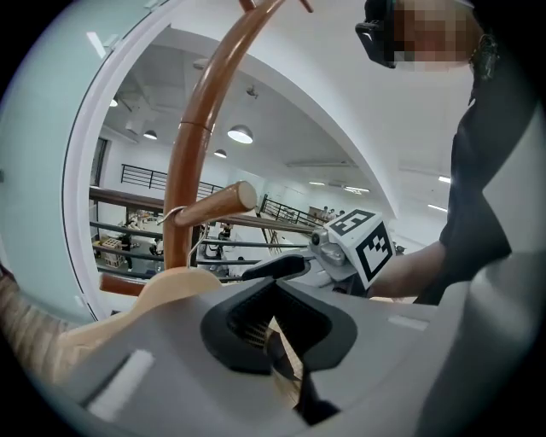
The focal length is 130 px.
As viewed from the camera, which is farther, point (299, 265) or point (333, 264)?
point (299, 265)

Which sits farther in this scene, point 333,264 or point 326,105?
point 326,105

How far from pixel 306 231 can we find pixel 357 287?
1405 mm

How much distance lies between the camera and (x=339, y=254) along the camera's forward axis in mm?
149

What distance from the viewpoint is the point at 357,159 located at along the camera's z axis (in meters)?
1.769

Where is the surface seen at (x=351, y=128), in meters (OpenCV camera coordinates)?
(1.056, -1.194, 1.367)

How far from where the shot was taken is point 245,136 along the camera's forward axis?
92.02 inches

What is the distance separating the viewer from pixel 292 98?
39.02 inches

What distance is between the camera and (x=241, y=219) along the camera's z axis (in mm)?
1017

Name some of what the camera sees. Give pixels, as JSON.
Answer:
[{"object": "rack peg", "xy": [213, 205]}, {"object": "pole", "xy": [192, 145]}]

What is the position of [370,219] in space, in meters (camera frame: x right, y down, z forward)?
(0.126, 0.003, 0.143)

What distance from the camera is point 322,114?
3.631ft

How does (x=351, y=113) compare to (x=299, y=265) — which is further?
(x=351, y=113)

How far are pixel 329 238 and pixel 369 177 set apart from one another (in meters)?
2.937

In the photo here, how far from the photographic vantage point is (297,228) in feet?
4.618

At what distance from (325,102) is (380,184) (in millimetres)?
2373

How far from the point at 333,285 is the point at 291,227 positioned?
4.001 feet

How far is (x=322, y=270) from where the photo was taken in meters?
0.150
